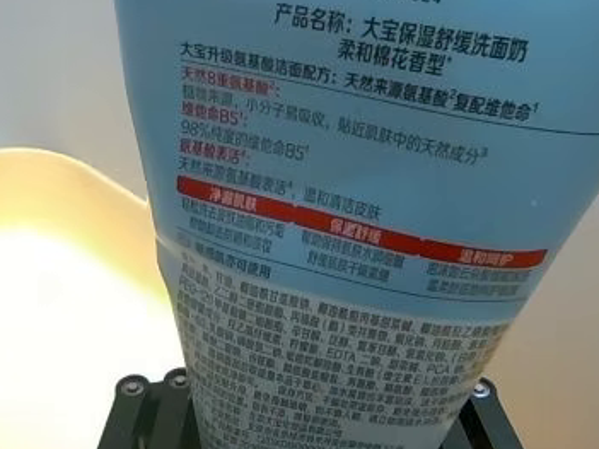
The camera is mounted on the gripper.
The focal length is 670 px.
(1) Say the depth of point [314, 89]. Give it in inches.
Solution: About 3.2 inches
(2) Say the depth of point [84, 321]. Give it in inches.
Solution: About 18.4 inches
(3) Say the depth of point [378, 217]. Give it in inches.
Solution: About 3.5 inches
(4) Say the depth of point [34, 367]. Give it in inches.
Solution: About 16.8 inches
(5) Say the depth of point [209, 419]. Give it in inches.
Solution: About 5.0 inches
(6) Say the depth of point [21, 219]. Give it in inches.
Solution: About 19.7 inches
